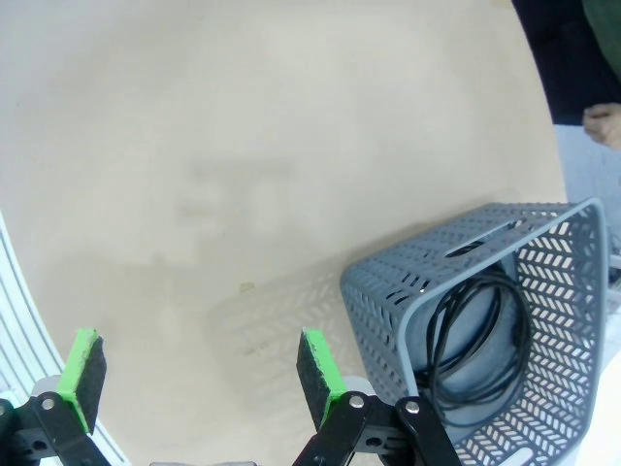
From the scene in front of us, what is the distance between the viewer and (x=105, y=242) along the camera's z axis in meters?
0.249

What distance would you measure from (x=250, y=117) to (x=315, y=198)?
85 millimetres

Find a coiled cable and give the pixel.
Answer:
(475, 340)

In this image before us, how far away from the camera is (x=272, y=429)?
317 millimetres

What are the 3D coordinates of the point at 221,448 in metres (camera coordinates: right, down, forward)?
(-0.083, 0.203, 0.306)

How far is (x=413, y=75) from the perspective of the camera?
0.262 m

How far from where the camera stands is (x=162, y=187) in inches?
10.15

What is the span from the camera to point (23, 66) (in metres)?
0.199

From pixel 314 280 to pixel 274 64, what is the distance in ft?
0.604

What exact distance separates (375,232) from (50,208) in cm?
26.5

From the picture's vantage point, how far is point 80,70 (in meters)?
0.220

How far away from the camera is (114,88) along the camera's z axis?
233mm

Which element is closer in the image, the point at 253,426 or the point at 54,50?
the point at 54,50

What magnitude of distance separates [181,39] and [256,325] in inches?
9.80

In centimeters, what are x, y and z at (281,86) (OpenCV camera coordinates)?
(-1.9, -13.0, 27.4)

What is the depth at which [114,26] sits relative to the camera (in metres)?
0.222
